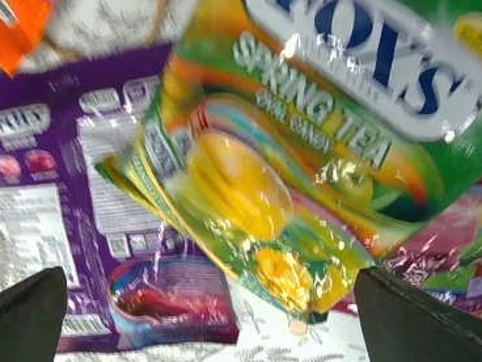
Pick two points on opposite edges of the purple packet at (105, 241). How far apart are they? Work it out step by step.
True size ≈ 16.7 cm
Edges: (63, 66), (131, 348)
Size in pixels = √((131 - 63)² + (348 - 66)²) = 290 px
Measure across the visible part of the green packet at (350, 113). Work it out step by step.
True size ≈ 12.6 cm
Edges: (199, 5), (461, 192)
Size in pixels = √((461 - 199)² + (192 - 5)²) = 322 px
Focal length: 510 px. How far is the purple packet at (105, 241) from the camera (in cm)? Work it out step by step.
Depth = focal length · true size / size in pixels = 510 · 16.7 / 290 = 29.4 cm
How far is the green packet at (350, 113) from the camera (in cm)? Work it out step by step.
Depth = focal length · true size / size in pixels = 510 · 12.6 / 322 = 20.0 cm
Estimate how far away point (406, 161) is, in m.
0.195
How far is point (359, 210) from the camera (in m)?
0.204
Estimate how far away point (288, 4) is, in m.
0.191
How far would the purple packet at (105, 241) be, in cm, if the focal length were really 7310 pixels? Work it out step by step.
Depth = focal length · true size / size in pixels = 7310 · 16.7 / 290 = 421.0 cm
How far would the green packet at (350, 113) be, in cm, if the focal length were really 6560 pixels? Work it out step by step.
Depth = focal length · true size / size in pixels = 6560 · 12.6 / 322 = 256.7 cm
